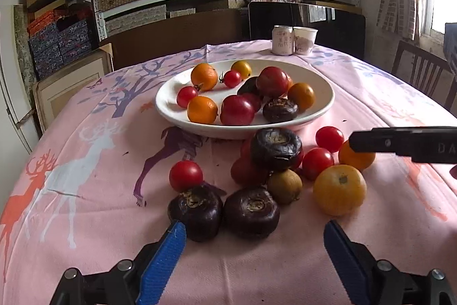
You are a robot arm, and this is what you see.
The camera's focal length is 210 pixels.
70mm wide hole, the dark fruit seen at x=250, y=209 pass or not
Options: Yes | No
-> Yes
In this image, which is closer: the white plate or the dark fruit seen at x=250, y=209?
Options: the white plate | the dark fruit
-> the dark fruit
